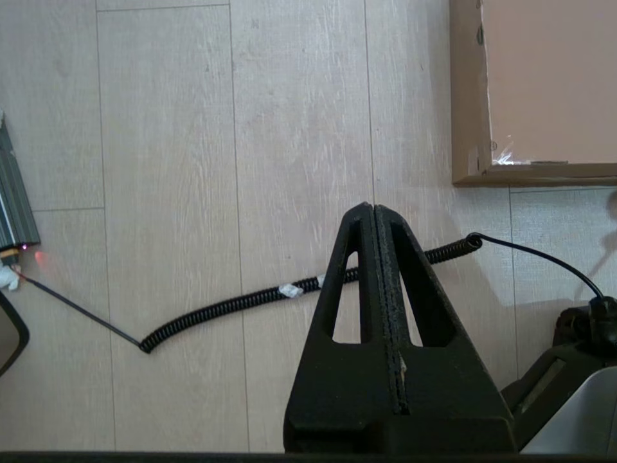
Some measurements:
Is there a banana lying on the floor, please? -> No, there is no banana on the floor.
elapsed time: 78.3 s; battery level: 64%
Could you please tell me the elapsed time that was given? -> 78.3 s
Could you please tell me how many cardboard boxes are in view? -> One
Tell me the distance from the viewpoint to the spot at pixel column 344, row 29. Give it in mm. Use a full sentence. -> The image puts the spot at pixel column 344, row 29 at a depth of 621 mm.
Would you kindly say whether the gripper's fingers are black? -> Yes, the gripper's fingers are black.
